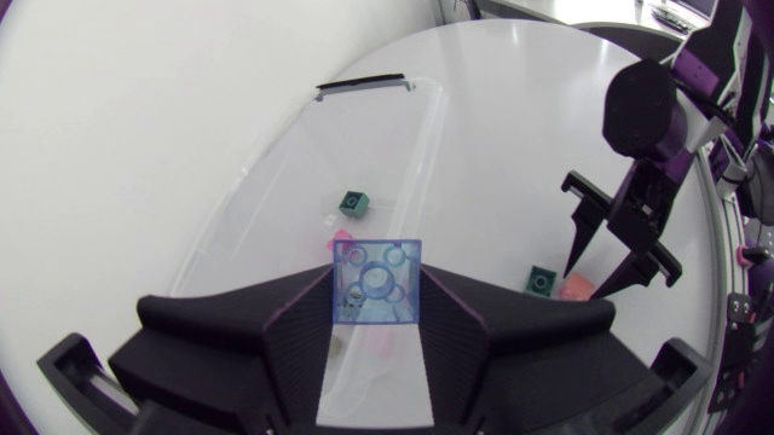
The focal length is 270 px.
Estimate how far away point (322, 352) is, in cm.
7.8
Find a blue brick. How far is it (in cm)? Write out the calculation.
Position in the image: (377, 282)
Edge pixels: (377, 239), (377, 324)
Span in pixels = 324 - 239 = 85 px
Physical span ≈ 3.2 cm
Depth = focal length · physical span / span in pixels = 270 · 3.2 / 85 = 10.2 cm
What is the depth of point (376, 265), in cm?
10.0
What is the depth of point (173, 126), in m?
0.392
